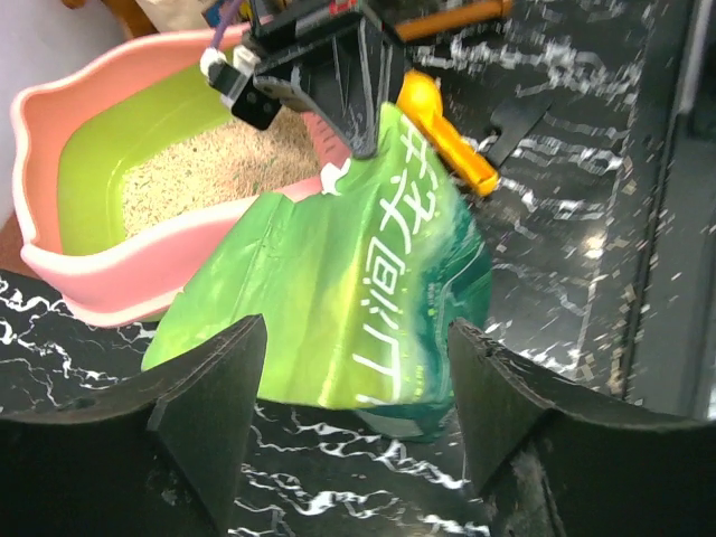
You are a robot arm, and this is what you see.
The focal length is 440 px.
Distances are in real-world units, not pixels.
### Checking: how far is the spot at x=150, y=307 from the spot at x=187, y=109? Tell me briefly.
Around 274 mm.

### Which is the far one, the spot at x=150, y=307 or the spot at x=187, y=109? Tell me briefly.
Probably the spot at x=187, y=109.

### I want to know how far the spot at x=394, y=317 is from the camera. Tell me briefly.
The spot at x=394, y=317 sits about 257 mm away.

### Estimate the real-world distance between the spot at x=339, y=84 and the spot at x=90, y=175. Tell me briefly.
My estimate is 388 mm.

